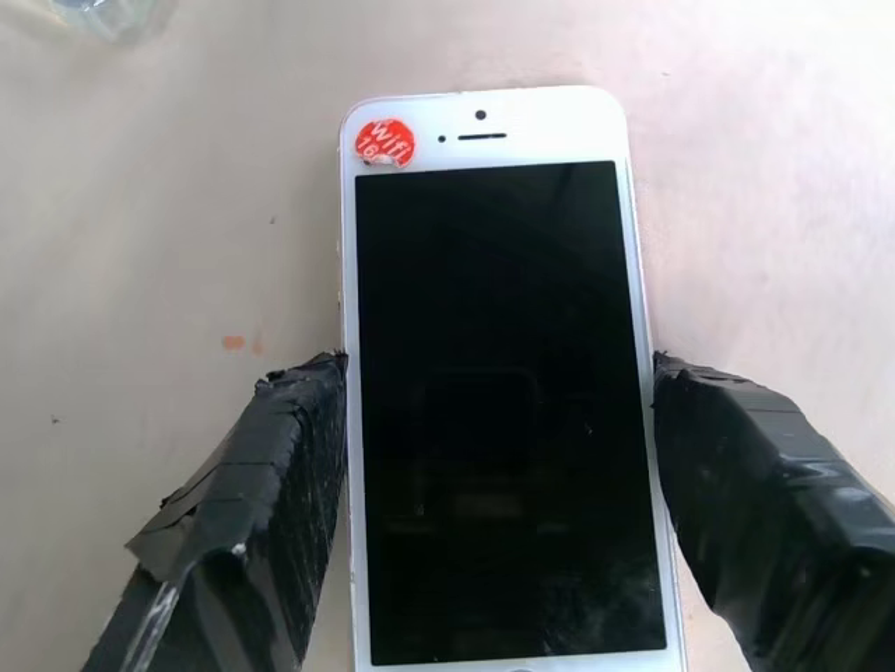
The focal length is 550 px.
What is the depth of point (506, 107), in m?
0.106
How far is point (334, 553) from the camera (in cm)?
9.9
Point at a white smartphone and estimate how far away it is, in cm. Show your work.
Location: (511, 531)
Edge pixels: (349, 391), (652, 377)
Span in pixels = sqrt((652 - 349)**2 + (391 - 377)**2) = 303 px
Real span ~ 5.3 cm
Depth = focal length * real span / span in pixels = 550 * 5.3 / 303 = 9.6 cm
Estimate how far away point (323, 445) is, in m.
0.080
